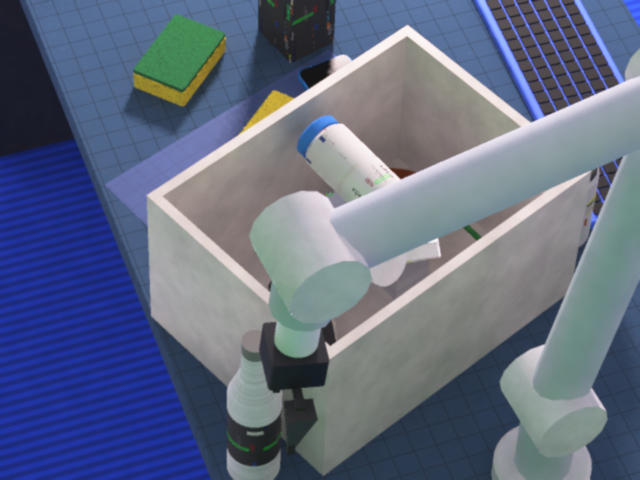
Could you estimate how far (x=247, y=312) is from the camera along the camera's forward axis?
9.114ft

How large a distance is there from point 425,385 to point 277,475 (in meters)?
0.200

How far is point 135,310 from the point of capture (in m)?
3.868

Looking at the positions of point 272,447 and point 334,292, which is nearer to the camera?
point 334,292

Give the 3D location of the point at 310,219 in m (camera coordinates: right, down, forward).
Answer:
(-0.009, -0.019, 2.331)

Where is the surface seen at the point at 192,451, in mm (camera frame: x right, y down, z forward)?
(-186, 309, 3708)

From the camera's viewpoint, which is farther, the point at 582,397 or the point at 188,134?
the point at 188,134

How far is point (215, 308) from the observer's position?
283.7 cm

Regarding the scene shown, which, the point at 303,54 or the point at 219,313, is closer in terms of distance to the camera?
the point at 219,313

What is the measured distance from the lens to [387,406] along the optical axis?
2.861 m

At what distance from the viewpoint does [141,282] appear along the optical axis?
3020 mm

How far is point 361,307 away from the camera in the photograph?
118.18 inches

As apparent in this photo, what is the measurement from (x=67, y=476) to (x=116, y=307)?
12.38 inches

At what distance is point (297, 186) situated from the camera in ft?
9.908

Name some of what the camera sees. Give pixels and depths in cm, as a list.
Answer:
- jar (343, 159): 286.6 cm
- bottle (253, 418): 273.9 cm

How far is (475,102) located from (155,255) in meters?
0.412

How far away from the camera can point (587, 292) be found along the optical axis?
2.586 metres

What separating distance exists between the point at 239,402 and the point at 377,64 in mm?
477
